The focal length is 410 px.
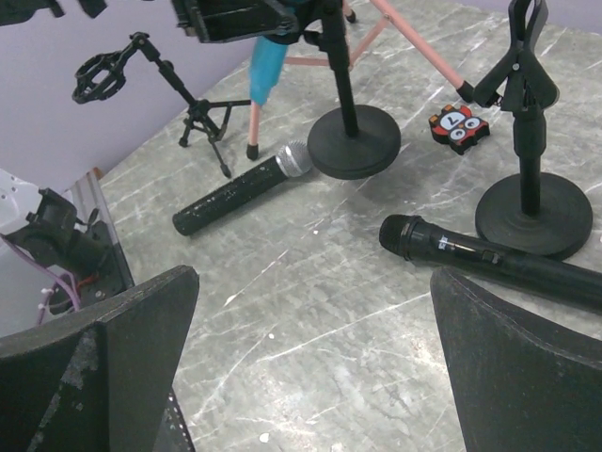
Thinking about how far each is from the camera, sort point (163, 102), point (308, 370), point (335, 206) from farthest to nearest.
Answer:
point (163, 102), point (335, 206), point (308, 370)

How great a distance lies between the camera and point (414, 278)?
43.6cm

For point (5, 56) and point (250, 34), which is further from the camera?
point (5, 56)

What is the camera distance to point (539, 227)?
386 millimetres

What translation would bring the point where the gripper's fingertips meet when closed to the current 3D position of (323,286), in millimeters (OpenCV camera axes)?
(23, 54, 333)

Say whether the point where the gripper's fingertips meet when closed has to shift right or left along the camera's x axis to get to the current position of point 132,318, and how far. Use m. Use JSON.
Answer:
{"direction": "left", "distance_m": 0.046}

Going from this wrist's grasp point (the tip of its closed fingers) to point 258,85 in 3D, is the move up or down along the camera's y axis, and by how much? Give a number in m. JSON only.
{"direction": "up", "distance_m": 0.162}

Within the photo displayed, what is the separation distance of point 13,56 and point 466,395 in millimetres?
898

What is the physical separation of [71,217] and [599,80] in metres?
0.738

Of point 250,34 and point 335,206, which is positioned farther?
point 335,206

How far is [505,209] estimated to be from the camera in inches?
16.26

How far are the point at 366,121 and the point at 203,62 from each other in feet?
1.765

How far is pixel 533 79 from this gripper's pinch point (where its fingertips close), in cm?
20.2

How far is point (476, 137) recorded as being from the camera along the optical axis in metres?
0.492

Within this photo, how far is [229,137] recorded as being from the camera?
2.473 ft

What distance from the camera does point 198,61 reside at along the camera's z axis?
2.914 ft

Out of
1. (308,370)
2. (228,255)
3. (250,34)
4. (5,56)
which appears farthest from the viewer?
(5,56)

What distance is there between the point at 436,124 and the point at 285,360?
34.6 centimetres

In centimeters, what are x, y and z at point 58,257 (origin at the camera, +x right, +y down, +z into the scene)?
(-35.1, 4.6, 61.3)

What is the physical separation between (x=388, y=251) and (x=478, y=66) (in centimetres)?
32.0

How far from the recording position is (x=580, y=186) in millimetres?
406

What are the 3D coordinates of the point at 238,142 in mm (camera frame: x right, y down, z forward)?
(-109, -147, 729)

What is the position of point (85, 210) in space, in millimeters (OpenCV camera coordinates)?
(-422, -31, 825)

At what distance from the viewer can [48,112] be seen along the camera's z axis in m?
0.809

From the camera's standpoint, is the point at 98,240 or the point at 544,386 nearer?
the point at 544,386

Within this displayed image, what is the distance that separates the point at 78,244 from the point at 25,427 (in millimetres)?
644

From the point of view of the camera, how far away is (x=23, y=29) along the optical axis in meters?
0.722
